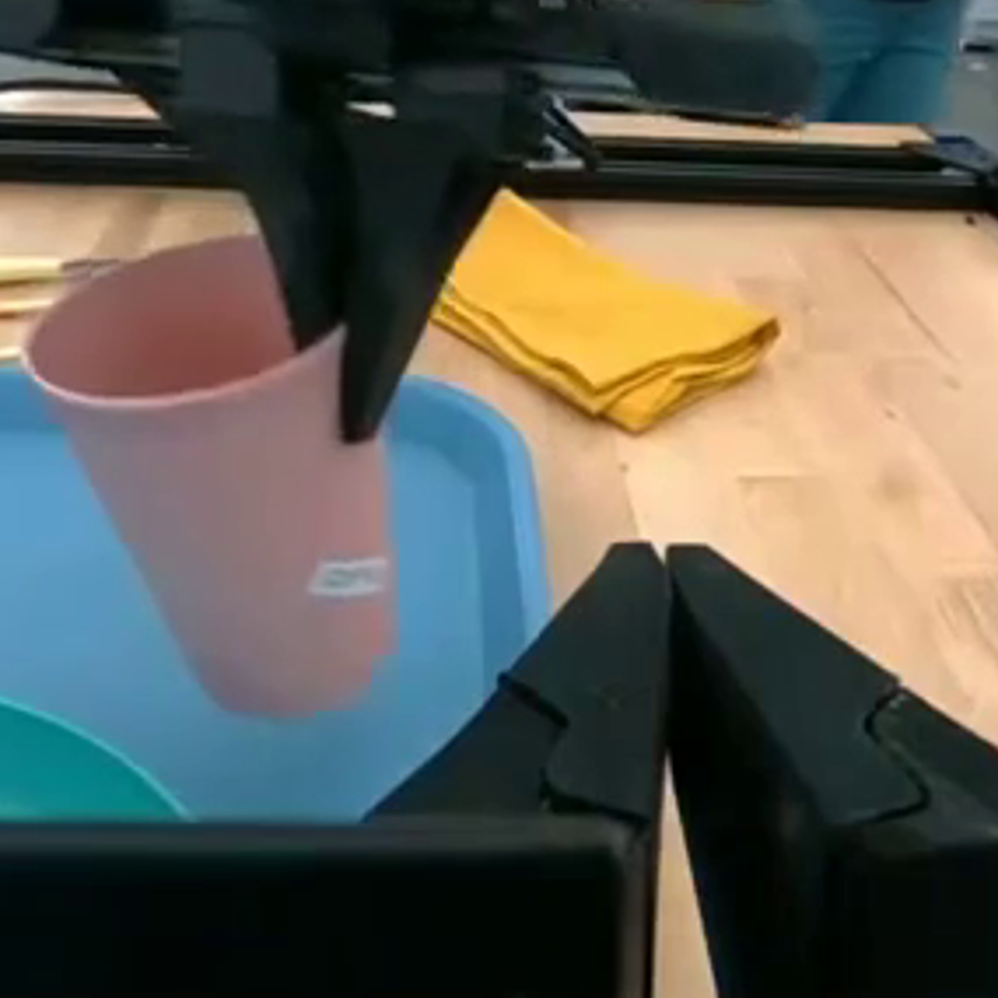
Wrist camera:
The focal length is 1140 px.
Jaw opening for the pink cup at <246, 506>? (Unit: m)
0.055 metres
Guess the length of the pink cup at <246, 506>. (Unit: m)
0.122 metres
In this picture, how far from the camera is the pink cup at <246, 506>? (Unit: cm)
24.4 centimetres
